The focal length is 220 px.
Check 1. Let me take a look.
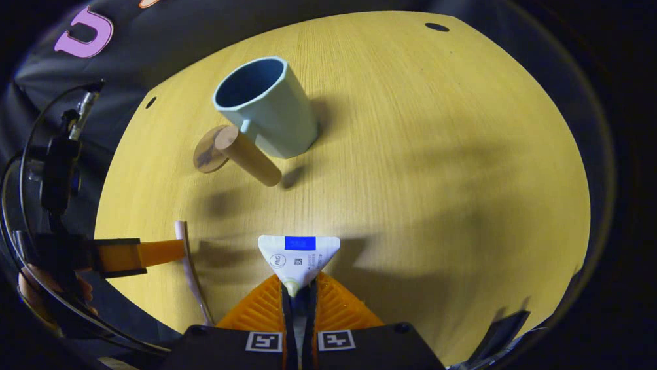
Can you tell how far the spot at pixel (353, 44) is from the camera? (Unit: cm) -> 30.1 centimeters, roughly.
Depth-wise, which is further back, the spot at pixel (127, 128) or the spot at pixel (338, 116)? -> The spot at pixel (127, 128) lies farther out.
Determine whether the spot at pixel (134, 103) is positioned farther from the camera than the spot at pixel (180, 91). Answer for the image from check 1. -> Yep
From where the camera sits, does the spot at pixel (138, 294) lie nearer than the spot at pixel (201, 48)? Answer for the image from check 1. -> Yep
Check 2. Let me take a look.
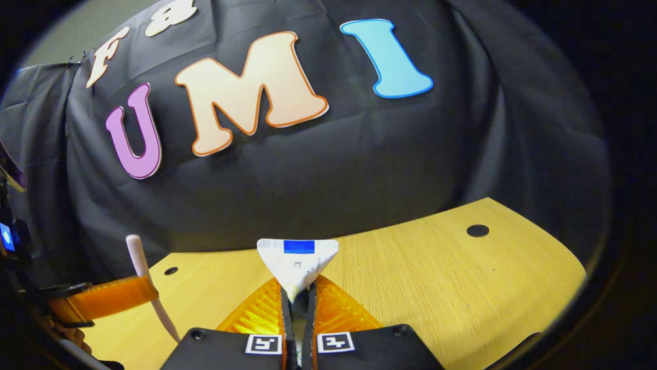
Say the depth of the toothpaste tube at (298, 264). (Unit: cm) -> Approximately 10.7 centimeters.
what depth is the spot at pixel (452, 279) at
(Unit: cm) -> Looks like 26.8 centimeters.
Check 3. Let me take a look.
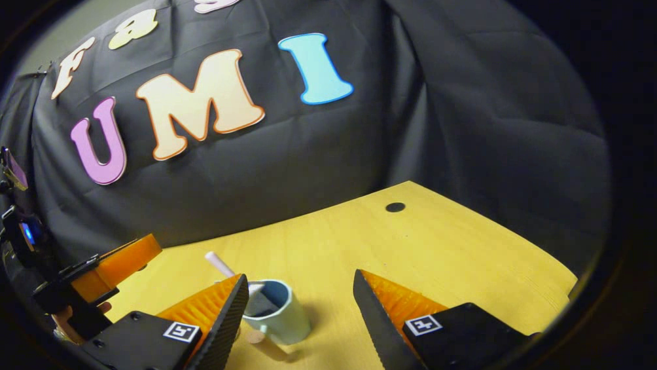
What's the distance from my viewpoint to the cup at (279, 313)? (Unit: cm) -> It's roughly 18.5 centimeters from the lens.
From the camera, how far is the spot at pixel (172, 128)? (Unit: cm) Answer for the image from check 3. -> 50.3 centimeters from the camera.
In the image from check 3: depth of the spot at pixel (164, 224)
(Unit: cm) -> Looks like 55.7 centimeters.
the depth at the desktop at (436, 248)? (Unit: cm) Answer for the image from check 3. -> Estimated at 34.8 centimeters.
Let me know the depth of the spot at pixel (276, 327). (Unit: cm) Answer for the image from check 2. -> It's roughly 7.2 centimeters from the lens.
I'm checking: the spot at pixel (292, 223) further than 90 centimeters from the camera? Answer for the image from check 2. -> Nope
